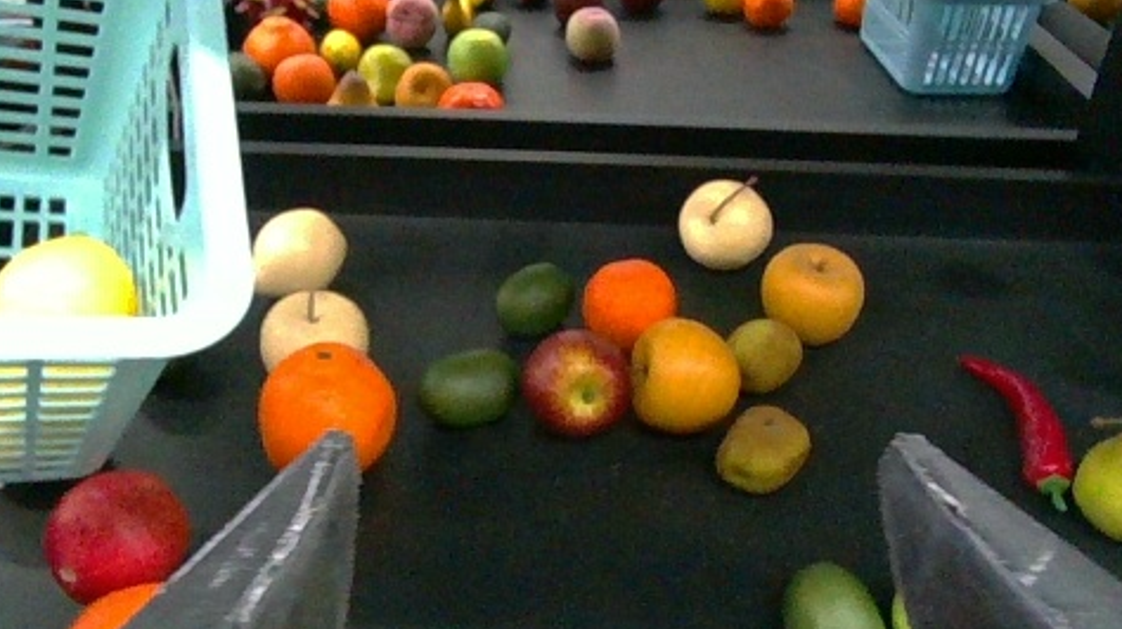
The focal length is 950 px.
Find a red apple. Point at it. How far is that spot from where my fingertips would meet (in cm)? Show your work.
Where the fingertips would meet: pixel (609, 469), depth ≈ 10.0 cm
Red apple: pixel (578, 381), depth ≈ 67.5 cm
Forward = object depth - fingertip depth = 67.5 - 10.0 = 57.5 cm
Right of the fingertips ≈ 2.3 cm
Down from the fingertips ≈ 6.6 cm
Straight-line distance = sqrt(forward^2 + right^2 + down^2) = sqrt(57.5^2 + 2.3^2 + 6.6^2) = 57.9 cm
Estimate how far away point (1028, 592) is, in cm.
7.4
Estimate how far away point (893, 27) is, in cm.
142.3
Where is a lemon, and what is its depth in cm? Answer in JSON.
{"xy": [62, 284], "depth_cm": 43.4}
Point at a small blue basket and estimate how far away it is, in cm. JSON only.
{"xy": [952, 13], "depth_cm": 131.4}
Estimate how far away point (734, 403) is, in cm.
70.1
